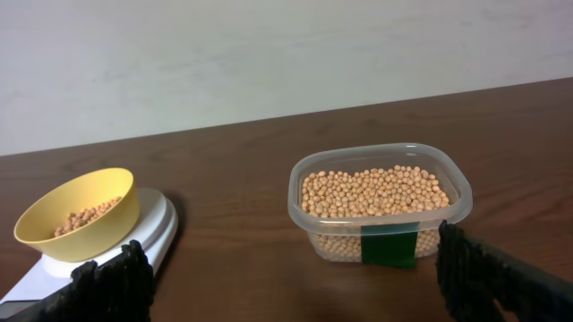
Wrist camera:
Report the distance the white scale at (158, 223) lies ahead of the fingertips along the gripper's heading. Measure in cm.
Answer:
approx. 20.1 cm
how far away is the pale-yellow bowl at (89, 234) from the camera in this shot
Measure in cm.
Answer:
approx. 28.8 cm
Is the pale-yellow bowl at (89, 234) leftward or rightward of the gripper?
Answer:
left
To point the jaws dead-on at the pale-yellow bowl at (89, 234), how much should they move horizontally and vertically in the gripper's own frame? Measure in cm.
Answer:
19.5 cm to the left, 11.7 cm down
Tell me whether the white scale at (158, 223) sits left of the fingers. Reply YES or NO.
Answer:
YES
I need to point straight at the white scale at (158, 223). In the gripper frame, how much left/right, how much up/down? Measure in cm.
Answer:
14.7 cm to the left, 13.4 cm down
